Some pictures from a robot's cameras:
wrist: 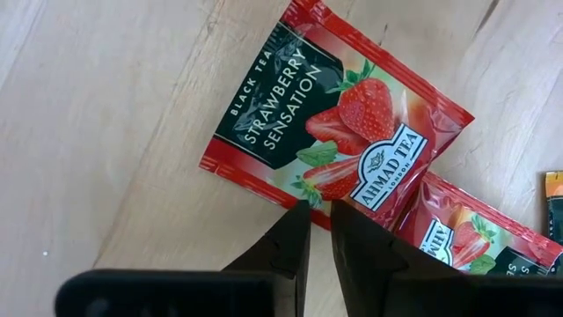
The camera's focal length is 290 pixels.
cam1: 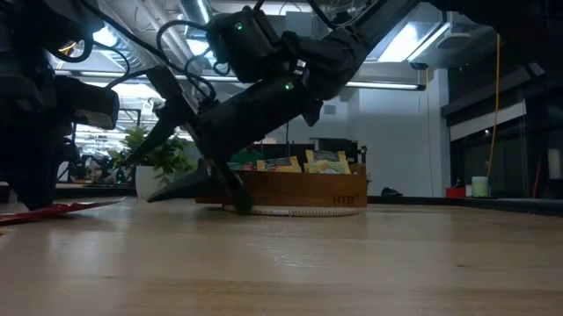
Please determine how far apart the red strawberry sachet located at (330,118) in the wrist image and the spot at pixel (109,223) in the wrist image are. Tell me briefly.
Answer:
roughly 3.2 in
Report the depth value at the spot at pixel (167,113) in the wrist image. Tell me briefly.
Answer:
Approximately 3.7 in.
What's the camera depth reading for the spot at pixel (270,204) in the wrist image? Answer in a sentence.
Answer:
That's 4.0 in.
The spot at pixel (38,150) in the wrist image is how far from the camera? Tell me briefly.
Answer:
Roughly 3.5 in from the viewpoint.
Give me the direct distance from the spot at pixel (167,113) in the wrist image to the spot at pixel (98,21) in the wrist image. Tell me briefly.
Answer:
Straight line: 1.4 in.
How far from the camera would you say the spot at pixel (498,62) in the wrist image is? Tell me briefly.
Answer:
Approximately 4.5 in.
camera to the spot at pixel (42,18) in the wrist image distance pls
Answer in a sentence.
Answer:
I'd say 3.4 in.
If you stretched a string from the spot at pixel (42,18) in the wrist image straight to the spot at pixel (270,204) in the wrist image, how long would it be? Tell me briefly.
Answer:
Roughly 3.6 in in a straight line.
